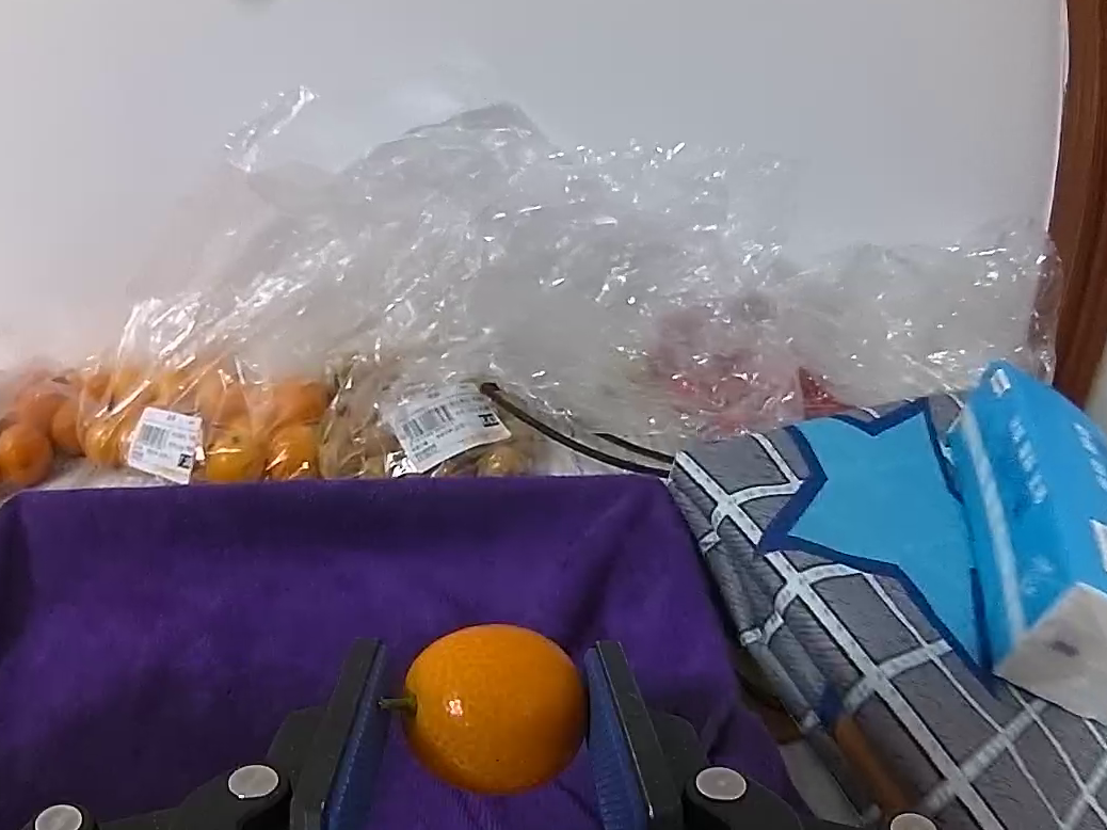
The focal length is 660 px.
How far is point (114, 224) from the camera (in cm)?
36.0
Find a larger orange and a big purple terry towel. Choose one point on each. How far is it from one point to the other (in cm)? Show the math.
Larger orange: at (495, 701), depth ≈ 10.4 cm
Big purple terry towel: at (133, 639), depth ≈ 25.0 cm
Difference in the image plane ≈ 15.7 cm
Depth difference = 25.0 - 10.4 = 14.6 cm
Distance = sqrt(difference in the image plane^2 + depth difference^2) = sqrt(15.7^2 + 14.6^2) = 21.4 cm
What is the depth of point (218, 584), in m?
0.274
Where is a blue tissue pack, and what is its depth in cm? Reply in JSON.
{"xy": [1052, 523], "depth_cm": 17.1}
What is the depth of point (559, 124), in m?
0.341
